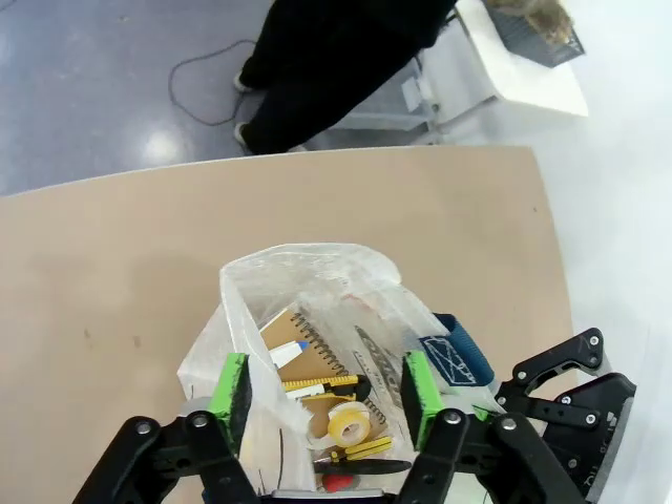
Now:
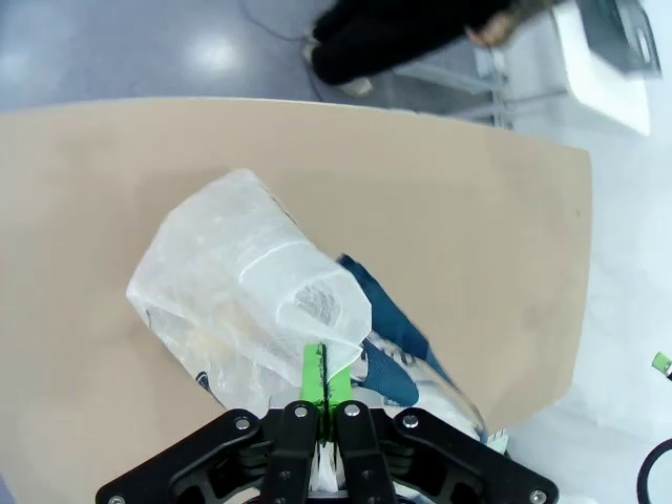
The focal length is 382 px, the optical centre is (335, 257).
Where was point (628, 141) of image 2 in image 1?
[569, 128]
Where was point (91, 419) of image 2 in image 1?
out of view
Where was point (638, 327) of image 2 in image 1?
[631, 307]
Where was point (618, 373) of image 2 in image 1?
[624, 358]
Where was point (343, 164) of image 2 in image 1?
[264, 216]
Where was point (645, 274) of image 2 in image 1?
[622, 253]
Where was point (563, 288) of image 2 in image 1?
[539, 290]
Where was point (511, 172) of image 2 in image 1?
[451, 185]
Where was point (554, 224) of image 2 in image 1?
[512, 227]
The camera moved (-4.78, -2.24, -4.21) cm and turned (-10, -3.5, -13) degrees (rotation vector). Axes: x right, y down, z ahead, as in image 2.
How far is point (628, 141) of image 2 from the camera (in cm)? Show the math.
In image 1: (569, 128)
Lens distortion: too large to triangulate
Depth by eye ~ 107.8 cm
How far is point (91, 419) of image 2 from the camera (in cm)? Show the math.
In image 1: out of view, so can't triangulate
Depth by eye ~ 38.7 cm
